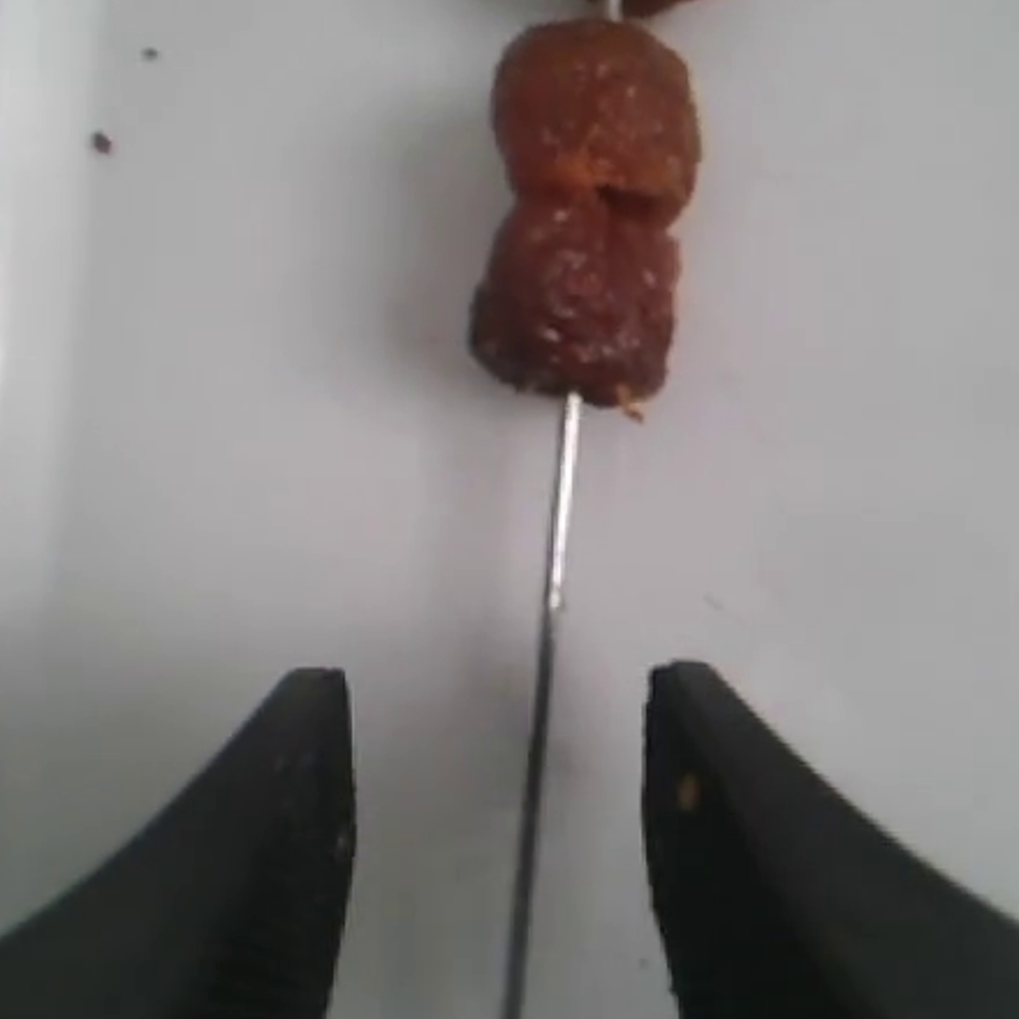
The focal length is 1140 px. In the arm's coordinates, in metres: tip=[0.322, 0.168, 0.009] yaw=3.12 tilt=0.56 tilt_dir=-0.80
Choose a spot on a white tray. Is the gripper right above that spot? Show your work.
White tray: at (920, 494)
Spot straight below the gripper: (577, 706)
Error right in the picture ≈ 0.039 m
Error up in the picture ≈ 0.028 m
Picture right, in the arm's axes = (cos(yaw), sin(yaw)) = (cos(3.12), sin(3.12)) = (-1.000, 0.022)
Picture up, in the arm's axes = (-sin(yaw), cos(yaw)) = (-0.022, -1.000)
Move = error right × picture right + error up × picture up = 0.039 × (-1.000, 0.022) + 0.028 × (-0.022, -1.000) = (-0.040, -0.027) m
New position = tip + move = (0.322, 0.168) + (-0.040, -0.027) = (0.282, 0.141) m
Length of the move = √((-0.040)² + (-0.027)²) = 0.048 m
Lined up (within 0.02 m)? 0.048 ≥ 0.02, so no
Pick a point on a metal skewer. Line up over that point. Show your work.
Metal skewer: at (612, 3)
Spot straight below the gripper: (577, 706)
Error right in the picture ≈ 0.003 m
Error up in the picture ≈ 0.087 m
Picture right, in the arm's axes = (cos(yaw), sin(yaw)) = (cos(3.12), sin(3.12)) = (-1.000, 0.022)
Picture up, in the arm's axes = (-sin(yaw), cos(yaw)) = (-0.022, -1.000)
Move = error right × picture right + error up × picture up = 0.003 × (-1.000, 0.022) + 0.087 × (-0.022, -1.000) = (-0.005, -0.087) m
New position = tip + move = (0.322, 0.168) + (-0.005, -0.087) = (0.317, 0.081) m
Length of the move = √((-0.005)² + (-0.087)²) = 0.087 m
Already lined up (within 0.02 m)? 0.087 ≥ 0.02, so no
